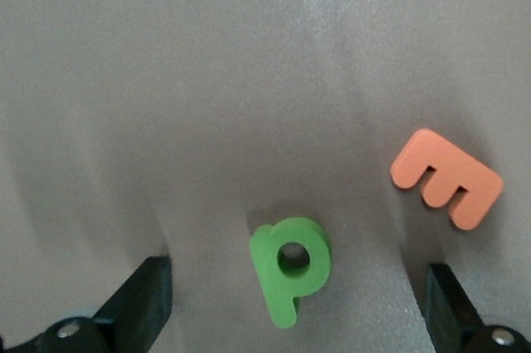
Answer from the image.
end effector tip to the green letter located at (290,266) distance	1 inch.
